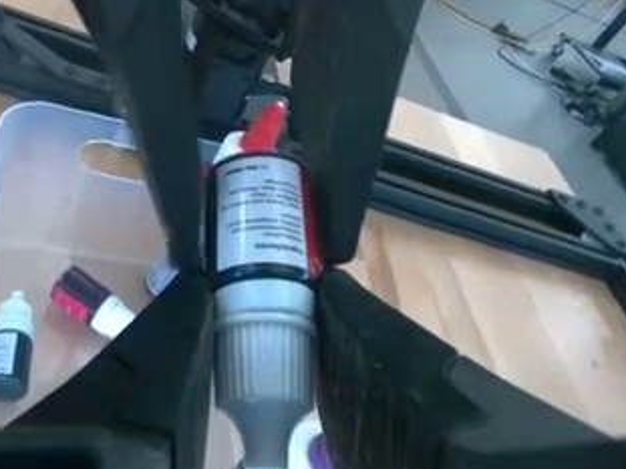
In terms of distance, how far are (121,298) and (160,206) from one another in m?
0.24

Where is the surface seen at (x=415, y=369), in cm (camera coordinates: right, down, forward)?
(1.1, 1.5, 7.4)

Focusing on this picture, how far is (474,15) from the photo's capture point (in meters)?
4.24

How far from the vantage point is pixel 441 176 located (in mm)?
537

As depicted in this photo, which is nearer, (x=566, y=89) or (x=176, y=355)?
(x=176, y=355)

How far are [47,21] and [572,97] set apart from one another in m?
3.98

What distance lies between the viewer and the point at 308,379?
9.2cm

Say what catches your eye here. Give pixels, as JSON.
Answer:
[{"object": "clear tray", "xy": [27, 160]}]

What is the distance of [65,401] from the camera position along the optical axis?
0.06m

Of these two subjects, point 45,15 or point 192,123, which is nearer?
point 192,123

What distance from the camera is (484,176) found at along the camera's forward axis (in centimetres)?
56.9

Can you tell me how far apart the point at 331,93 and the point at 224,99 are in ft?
0.92

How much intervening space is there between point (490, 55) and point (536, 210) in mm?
3543

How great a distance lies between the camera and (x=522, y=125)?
3339 mm

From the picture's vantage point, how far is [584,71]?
13.448 ft

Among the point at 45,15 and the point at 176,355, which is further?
the point at 45,15

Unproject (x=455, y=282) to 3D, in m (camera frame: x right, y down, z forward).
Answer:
(0.096, 0.033, 0.474)

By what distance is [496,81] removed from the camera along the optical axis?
11.886 feet
